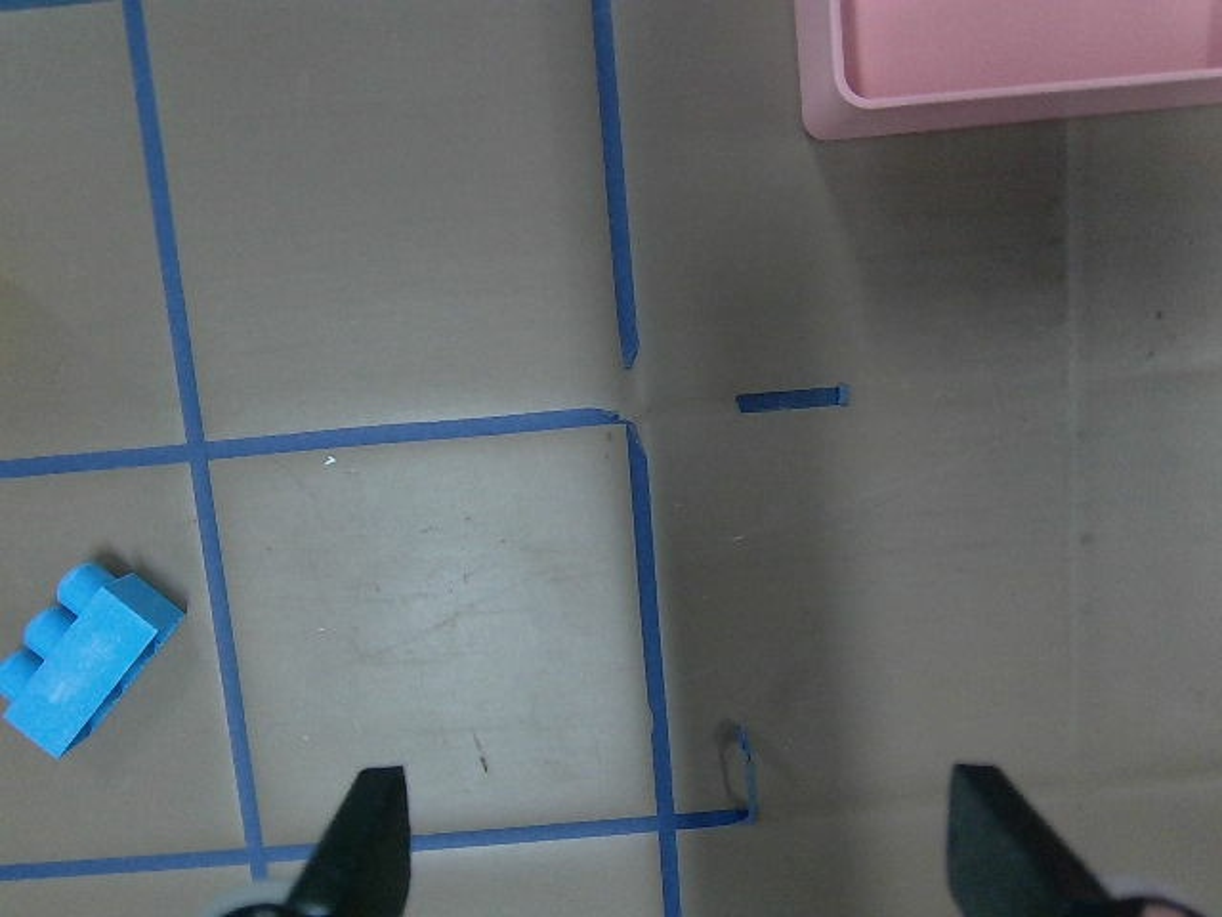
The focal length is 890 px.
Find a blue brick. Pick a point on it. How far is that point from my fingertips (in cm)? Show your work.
Where the fingertips would meet: at (684, 779), depth ≈ 16.0 cm
Blue brick: at (86, 648), depth ≈ 46.9 cm
Ahead = object depth - fingertip depth = 46.9 - 16.0 = 30.9 cm
Right of the fingertips ≈ -29.3 cm
Down from the fingertips ≈ 4.1 cm
Distance = √(ahead² + right² + down²) = √(30.9² + (-29.3)² + 4.1²) = 42.8 cm
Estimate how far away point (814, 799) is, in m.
0.51
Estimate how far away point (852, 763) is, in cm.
51.1
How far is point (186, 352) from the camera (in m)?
0.48
